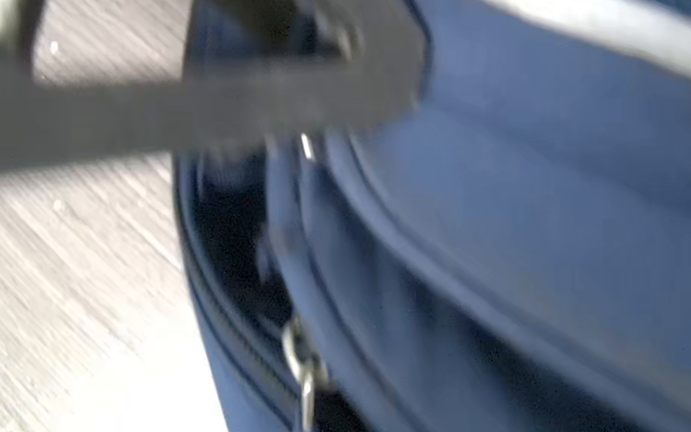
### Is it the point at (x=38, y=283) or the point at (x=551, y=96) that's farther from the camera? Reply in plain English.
When the point at (x=38, y=283) and the point at (x=551, y=96) are compared by camera distance, the farther is the point at (x=38, y=283).

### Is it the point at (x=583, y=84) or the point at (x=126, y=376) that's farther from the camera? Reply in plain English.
When the point at (x=583, y=84) and the point at (x=126, y=376) are compared by camera distance, the farther is the point at (x=126, y=376).

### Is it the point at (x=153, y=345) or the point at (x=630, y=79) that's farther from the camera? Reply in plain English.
When the point at (x=153, y=345) and the point at (x=630, y=79) are compared by camera distance, the farther is the point at (x=153, y=345).

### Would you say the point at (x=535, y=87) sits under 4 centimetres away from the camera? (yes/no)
No

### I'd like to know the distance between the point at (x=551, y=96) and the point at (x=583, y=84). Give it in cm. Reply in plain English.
The point at (x=583, y=84) lies at a distance from the point at (x=551, y=96) of about 0.4 centimetres.

